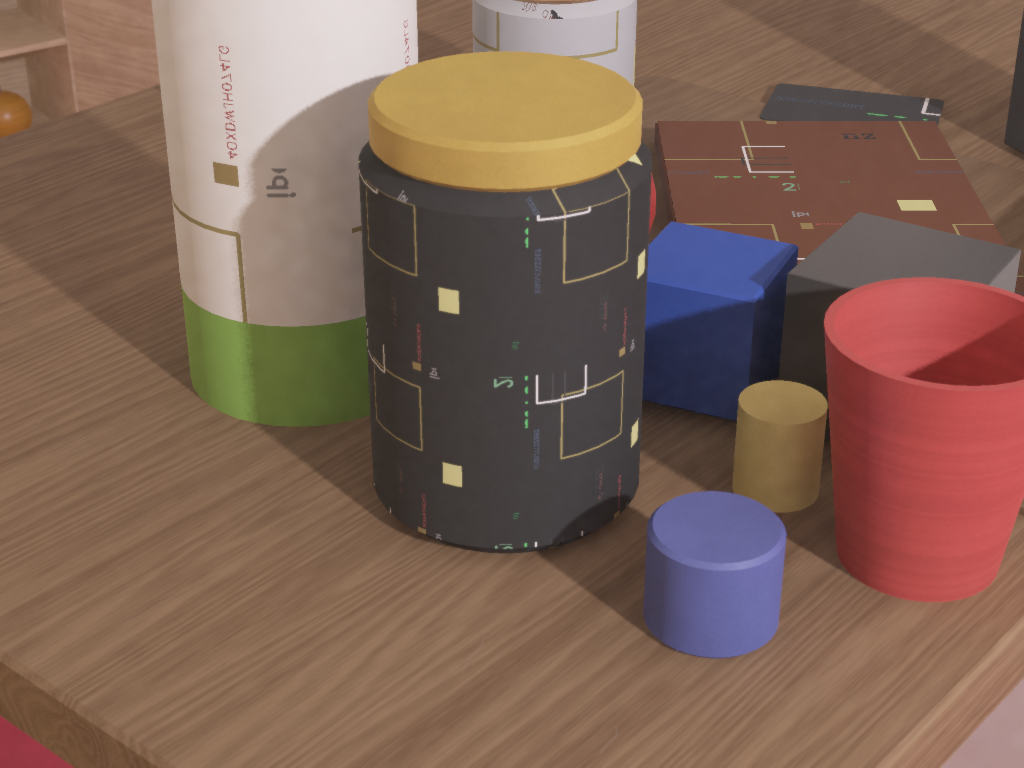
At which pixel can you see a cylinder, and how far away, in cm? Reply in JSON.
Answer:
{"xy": [713, 574], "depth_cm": 49.2}

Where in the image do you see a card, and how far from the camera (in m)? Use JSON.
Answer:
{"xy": [846, 105], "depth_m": 0.892}

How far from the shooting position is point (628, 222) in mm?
512

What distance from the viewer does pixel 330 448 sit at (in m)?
0.609

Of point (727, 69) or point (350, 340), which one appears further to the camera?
point (727, 69)

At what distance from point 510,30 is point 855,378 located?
13.10 inches

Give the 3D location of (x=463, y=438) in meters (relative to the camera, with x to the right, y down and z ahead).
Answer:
(-0.015, 0.016, 0.528)

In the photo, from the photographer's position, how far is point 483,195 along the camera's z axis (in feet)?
1.616

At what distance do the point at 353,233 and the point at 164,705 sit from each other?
0.179 m

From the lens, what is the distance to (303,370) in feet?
2.005

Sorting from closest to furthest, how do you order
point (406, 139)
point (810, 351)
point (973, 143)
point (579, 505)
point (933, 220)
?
point (406, 139) < point (579, 505) < point (810, 351) < point (933, 220) < point (973, 143)

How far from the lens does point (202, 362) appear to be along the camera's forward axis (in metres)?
0.628

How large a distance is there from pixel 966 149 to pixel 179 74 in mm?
430

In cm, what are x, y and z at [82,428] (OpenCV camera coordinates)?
(-15.2, 1.6, 62.1)

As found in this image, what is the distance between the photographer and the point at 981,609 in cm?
52.8

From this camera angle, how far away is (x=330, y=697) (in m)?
0.493

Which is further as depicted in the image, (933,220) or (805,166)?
(805,166)

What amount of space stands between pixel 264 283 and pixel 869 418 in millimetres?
212

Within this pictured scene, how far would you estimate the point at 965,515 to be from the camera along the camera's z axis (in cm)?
51.1
